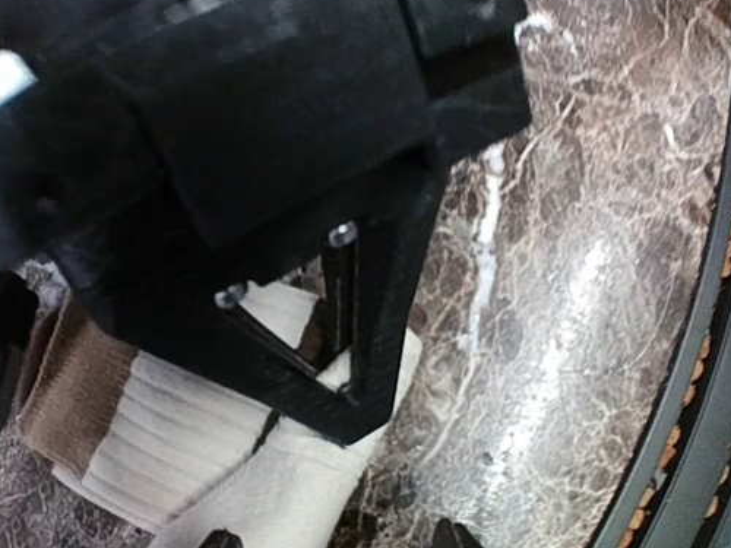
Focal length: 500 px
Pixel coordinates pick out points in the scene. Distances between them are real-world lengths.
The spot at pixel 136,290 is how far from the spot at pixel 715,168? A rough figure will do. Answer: 204 mm
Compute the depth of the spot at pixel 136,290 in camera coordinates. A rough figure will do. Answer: 67 mm
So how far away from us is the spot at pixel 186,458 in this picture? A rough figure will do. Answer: 131 mm
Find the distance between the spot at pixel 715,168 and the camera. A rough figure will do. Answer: 165 mm
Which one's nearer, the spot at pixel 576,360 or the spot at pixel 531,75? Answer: the spot at pixel 576,360
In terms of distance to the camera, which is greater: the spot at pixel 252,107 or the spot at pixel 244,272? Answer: the spot at pixel 244,272
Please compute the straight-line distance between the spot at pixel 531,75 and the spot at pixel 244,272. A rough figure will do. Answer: 148 mm
